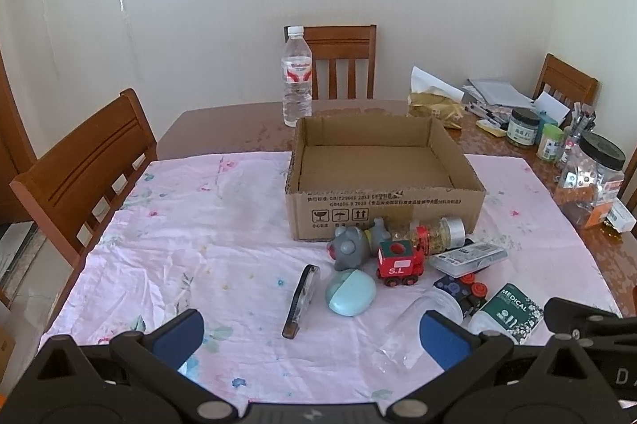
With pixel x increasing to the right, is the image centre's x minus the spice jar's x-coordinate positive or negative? Negative
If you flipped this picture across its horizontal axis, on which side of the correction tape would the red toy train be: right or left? Right
